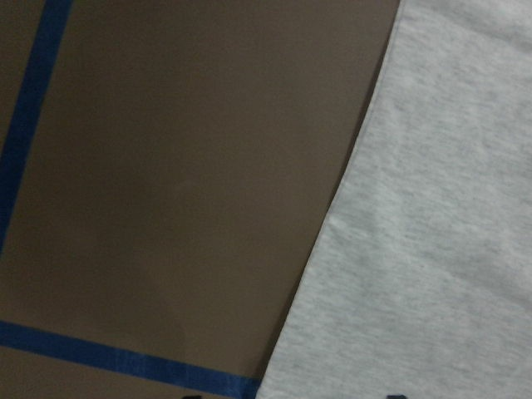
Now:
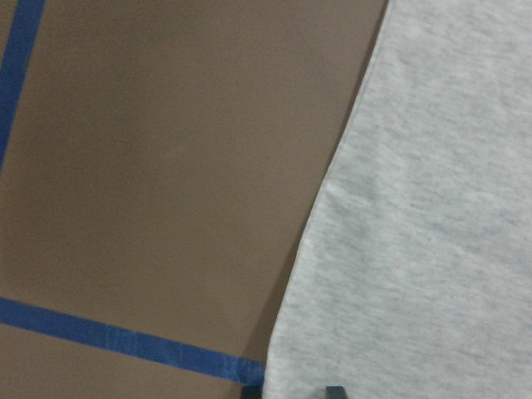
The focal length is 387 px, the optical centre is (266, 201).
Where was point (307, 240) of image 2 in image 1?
[310, 268]
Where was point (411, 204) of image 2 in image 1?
[405, 235]
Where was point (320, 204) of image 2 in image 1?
[323, 236]
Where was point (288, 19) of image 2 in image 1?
[296, 67]
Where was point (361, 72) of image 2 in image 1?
[361, 116]
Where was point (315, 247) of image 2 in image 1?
[318, 275]
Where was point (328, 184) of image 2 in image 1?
[331, 217]
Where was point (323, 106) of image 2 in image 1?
[327, 147]
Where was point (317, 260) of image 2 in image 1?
[321, 287]
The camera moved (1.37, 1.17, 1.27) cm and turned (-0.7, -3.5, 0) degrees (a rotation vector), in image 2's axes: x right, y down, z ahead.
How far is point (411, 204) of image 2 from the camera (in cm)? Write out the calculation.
Same point in image 1: (405, 235)
Lens distortion: small
Corrected for the turn = (405, 235) rotated by (0.7, 3.5, 0) degrees = (432, 231)
Disparity in y = 231 - 204 = 27 px
Pixels from centre = 231 - 201 = 30 px
Depth = (focal length · move down - pixels from centre · move ahead) / disparity = (387 · 1.17 - 30 · 1.27) / 27 = (452.79 - 38.1) / 27 = 414.69 / 27 = 15.4 cm
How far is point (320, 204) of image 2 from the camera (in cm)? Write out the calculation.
Same point in image 1: (323, 236)
Lens distortion: small
Corrected for the turn = (323, 236) rotated by (0.7, 3.5, 0) degrees = (347, 232)
Disparity in y = 232 - 204 = 28 px
Pixels from centre = 232 - 201 = 31 px
Depth = (focal length · move down - pixels from centre · move ahead) / disparity = (387 · 1.17 - 31 · 1.27) / 28 = (452.79 - 39.37) / 28 = 413.42 / 28 = 14.8 cm
